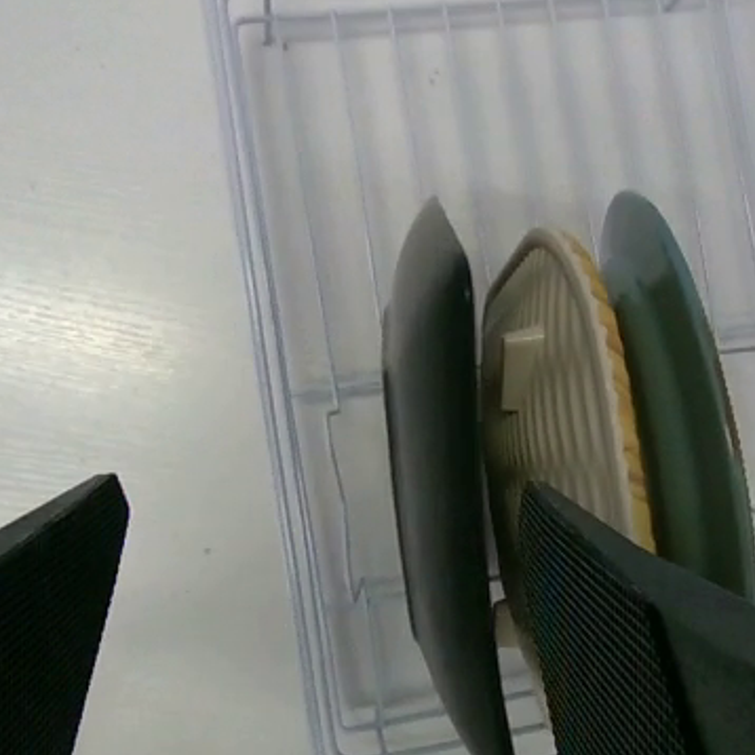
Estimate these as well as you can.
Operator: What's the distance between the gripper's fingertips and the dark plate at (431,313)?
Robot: 10.0 centimetres.
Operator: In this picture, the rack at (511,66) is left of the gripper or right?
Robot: Right.
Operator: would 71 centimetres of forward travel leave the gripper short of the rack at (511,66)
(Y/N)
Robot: N.
